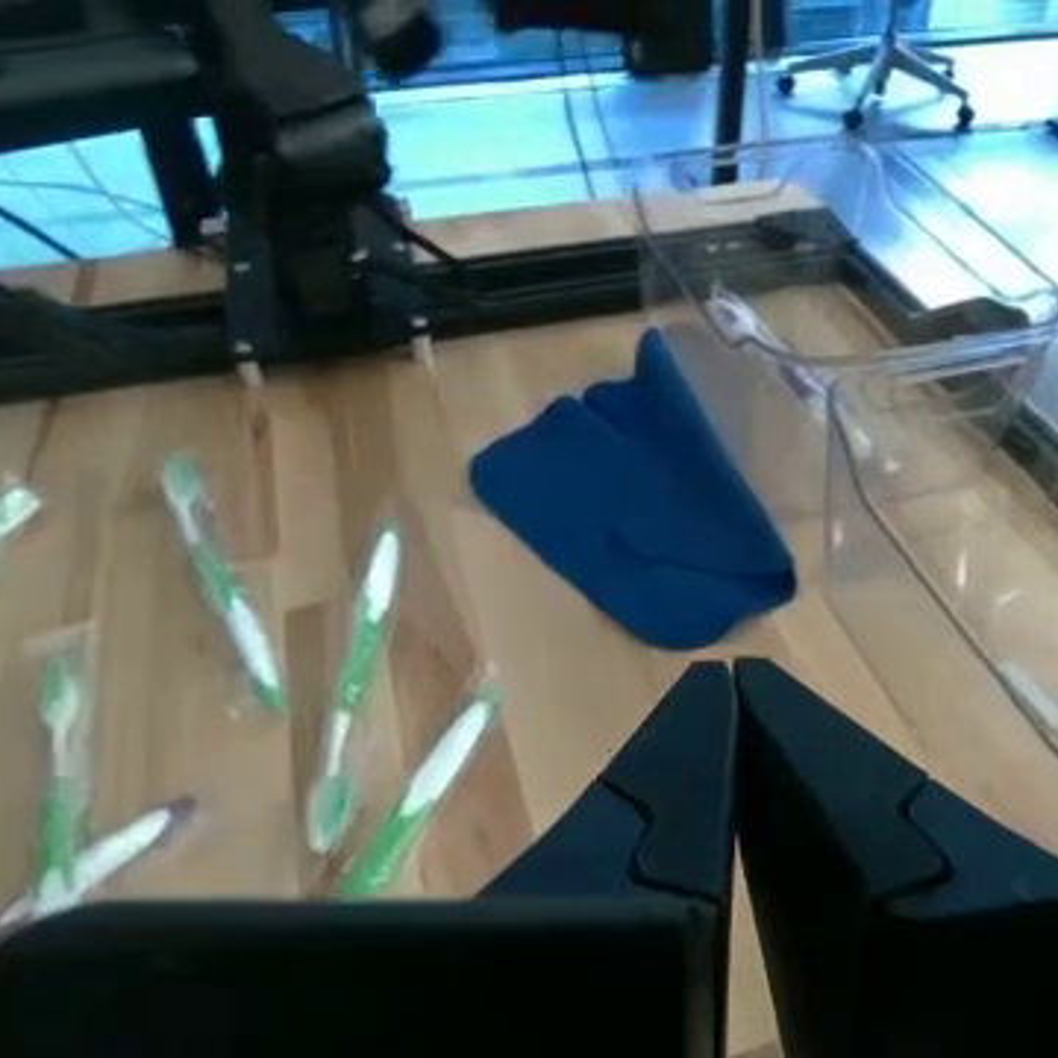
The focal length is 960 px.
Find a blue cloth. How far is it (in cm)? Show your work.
Pixel: (612, 483)
Edges: (551, 563), (726, 461)
Size in pixels = √((726 − 551)² + (563 − 461)²) = 203 px
Actual size ≈ 11.0 cm
Distance from the camera = focal length × actual size / size in pixels = 960 × 11.0 / 203 = 52.0 cm
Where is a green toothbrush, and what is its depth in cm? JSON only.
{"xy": [336, 789], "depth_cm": 37.3}
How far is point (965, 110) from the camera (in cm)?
346.2
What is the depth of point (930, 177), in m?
3.098
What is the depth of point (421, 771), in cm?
37.9
